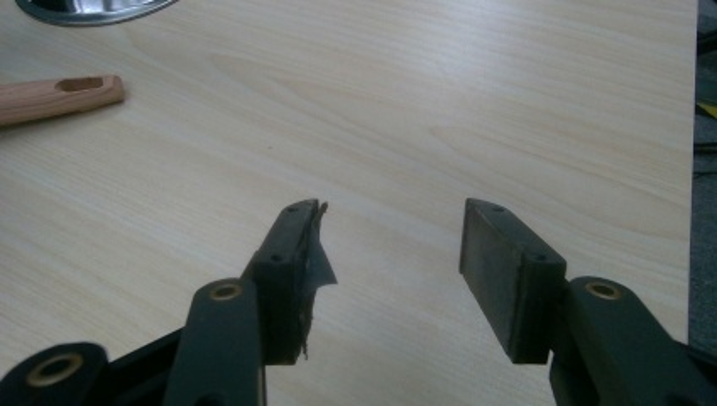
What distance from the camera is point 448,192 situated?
0.180 meters

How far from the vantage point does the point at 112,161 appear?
0.198 m

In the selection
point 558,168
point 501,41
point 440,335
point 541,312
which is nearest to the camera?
point 541,312

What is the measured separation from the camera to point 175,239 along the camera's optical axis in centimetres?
17.5

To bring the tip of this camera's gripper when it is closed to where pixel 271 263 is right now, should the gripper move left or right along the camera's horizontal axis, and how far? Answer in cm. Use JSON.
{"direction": "left", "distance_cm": 2.5}

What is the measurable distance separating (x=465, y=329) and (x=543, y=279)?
91 mm

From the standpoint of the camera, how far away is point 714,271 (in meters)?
0.623

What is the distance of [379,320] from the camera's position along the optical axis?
154 mm

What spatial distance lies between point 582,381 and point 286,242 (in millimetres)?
60

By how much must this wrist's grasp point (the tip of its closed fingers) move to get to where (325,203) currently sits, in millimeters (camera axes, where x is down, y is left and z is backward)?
(-6, 24, -58)

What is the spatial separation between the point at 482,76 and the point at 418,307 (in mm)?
140

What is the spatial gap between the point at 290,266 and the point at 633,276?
0.159 metres

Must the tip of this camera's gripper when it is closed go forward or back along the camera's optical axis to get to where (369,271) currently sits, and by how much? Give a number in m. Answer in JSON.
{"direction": "forward", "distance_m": 0.051}

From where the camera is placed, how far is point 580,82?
0.210 m

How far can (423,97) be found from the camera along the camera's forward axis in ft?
0.687

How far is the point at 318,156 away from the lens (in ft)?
0.635

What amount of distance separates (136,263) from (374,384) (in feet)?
0.397

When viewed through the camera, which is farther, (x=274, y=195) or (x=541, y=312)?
(x=274, y=195)

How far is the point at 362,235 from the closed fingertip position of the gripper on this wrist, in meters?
0.061

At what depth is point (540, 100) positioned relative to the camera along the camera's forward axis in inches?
8.05

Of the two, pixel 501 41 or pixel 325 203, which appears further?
pixel 501 41

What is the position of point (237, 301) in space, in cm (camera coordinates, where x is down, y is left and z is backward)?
(1.7, 2.0, -6.2)

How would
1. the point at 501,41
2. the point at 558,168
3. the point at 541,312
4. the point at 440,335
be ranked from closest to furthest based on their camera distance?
the point at 541,312, the point at 440,335, the point at 558,168, the point at 501,41

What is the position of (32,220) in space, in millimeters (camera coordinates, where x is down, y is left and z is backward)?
(9, 163, -183)

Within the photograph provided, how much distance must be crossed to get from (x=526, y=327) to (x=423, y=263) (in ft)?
0.304

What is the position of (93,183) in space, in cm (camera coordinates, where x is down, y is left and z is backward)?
(-1.0, 13.9, -19.2)
